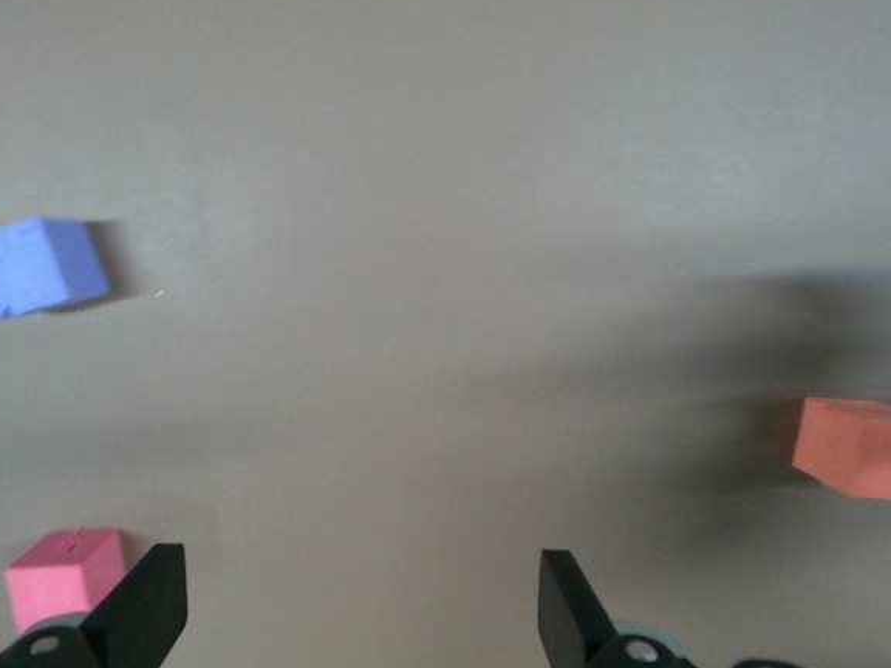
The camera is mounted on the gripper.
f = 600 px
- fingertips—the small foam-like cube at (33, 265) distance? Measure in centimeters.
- I'd put it at 36.5 cm.
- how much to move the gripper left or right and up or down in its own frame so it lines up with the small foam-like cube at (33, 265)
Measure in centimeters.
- The gripper should go 24.2 cm left and 10.3 cm up.
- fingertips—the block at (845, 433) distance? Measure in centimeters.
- I'd put it at 42.8 cm.
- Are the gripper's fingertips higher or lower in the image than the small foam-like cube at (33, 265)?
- The gripper's fingertips are lower in the image.
